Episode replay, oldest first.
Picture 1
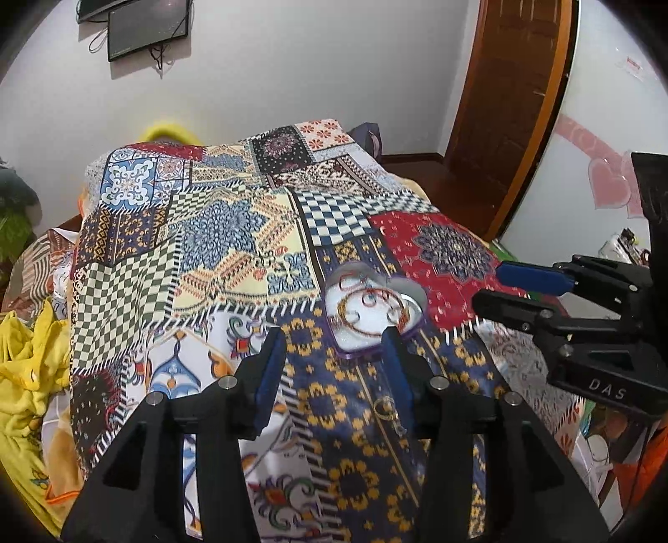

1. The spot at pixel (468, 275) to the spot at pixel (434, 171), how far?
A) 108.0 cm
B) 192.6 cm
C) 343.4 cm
B) 192.6 cm
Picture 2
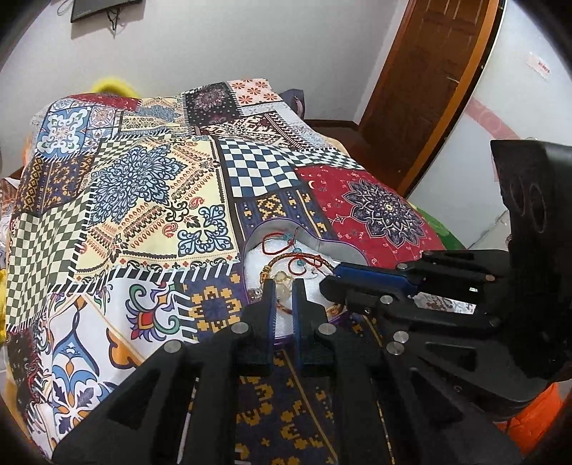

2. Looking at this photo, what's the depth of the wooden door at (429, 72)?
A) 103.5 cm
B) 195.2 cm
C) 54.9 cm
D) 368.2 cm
A) 103.5 cm
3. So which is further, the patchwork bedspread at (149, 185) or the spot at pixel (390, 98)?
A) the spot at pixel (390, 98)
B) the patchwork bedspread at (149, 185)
A) the spot at pixel (390, 98)
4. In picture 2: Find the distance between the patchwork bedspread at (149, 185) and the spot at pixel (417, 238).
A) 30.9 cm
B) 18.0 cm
A) 30.9 cm
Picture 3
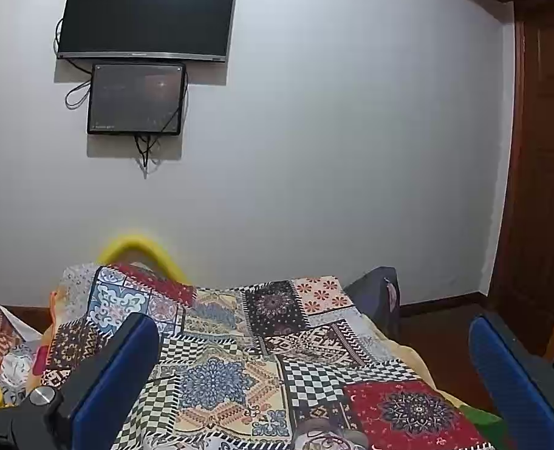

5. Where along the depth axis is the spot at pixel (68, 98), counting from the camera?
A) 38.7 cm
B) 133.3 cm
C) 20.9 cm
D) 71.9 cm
B) 133.3 cm
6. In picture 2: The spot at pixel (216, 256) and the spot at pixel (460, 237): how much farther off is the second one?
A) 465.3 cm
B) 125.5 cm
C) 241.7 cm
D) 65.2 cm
D) 65.2 cm
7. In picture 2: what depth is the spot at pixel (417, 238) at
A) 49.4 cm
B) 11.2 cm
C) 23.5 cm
C) 23.5 cm
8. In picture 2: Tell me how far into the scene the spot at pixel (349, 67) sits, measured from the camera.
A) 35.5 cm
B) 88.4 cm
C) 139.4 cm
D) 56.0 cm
C) 139.4 cm
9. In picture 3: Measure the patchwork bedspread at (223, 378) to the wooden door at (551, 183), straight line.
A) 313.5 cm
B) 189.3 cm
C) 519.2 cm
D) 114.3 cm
B) 189.3 cm
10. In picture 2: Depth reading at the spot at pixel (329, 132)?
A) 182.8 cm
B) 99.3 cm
A) 182.8 cm
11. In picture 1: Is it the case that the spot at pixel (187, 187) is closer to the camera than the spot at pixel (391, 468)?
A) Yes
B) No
B) No
